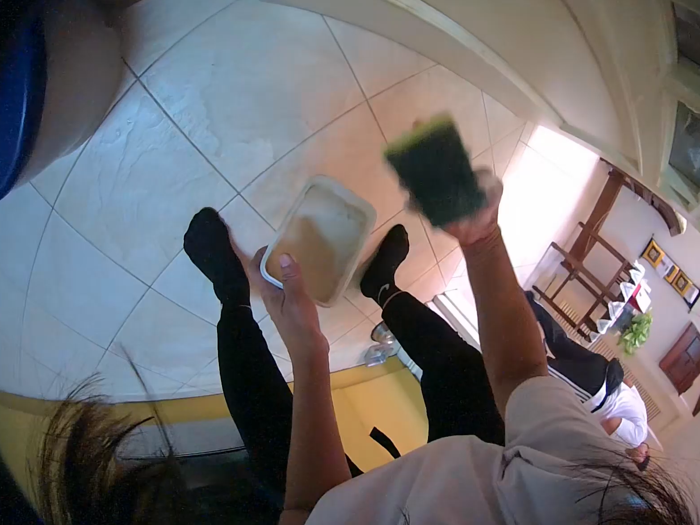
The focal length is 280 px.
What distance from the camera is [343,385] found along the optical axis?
1080 mm

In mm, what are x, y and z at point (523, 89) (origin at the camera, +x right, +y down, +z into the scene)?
(322, -337, 372)

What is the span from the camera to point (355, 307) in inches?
35.36

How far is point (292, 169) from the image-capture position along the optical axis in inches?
20.86

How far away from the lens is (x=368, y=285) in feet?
2.619

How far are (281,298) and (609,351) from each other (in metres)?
2.639

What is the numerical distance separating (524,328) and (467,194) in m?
0.180

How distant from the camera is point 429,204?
256mm

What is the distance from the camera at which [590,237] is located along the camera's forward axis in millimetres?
1487

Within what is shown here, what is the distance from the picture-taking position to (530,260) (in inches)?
57.36

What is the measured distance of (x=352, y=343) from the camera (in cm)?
104.5

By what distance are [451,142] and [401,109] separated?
1.338 feet

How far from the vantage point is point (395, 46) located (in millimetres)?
422

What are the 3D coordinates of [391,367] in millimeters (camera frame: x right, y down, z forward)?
(180, 472, 1169)

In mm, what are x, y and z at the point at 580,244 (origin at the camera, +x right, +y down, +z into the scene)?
(1760, -142, 1572)
